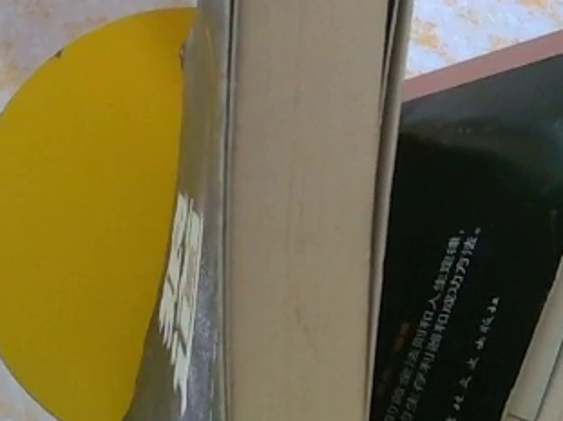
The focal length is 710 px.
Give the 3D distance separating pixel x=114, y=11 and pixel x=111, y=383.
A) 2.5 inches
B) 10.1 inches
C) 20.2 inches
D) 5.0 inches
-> C
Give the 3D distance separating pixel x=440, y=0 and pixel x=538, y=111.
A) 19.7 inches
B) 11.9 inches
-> A
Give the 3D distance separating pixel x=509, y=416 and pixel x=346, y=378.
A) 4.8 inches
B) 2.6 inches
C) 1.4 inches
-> B
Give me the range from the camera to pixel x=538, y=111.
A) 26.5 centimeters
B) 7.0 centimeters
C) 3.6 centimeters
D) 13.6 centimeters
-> D
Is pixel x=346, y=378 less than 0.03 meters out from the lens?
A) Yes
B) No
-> B
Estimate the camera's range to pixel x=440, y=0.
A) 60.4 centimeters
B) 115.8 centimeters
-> A
